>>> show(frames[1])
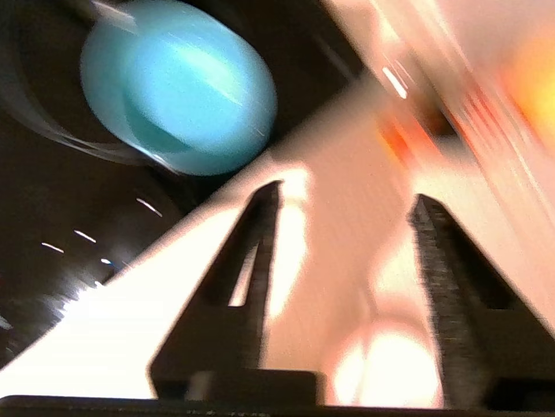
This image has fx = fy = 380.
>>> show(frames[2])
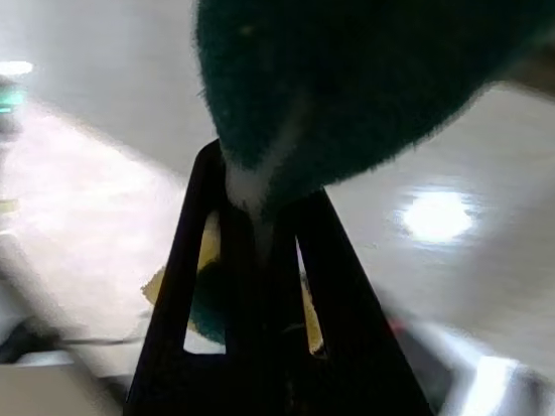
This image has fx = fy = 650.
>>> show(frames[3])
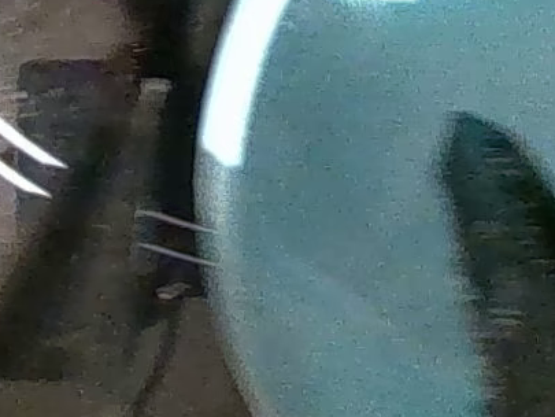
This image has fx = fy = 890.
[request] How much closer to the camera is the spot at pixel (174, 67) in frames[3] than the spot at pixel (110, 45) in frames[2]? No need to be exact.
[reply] 8 inches
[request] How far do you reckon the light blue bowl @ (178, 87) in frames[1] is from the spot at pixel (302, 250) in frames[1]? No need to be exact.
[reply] 8 inches
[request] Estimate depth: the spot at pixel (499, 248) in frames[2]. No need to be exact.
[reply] 10 inches
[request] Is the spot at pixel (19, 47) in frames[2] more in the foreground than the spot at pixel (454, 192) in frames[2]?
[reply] No
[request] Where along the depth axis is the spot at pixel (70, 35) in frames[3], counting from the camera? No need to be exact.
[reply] 7 inches
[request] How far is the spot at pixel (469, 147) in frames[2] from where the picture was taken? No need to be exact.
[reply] 10 inches
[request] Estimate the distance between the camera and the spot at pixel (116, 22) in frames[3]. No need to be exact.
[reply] 7 inches
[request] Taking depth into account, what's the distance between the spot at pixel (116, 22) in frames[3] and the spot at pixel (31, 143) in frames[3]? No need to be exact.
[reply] 1 inch
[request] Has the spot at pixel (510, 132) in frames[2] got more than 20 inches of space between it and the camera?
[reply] No
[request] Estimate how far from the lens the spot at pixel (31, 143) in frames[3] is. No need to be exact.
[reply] 7 inches
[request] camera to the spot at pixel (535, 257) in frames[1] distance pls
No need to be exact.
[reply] 17 inches
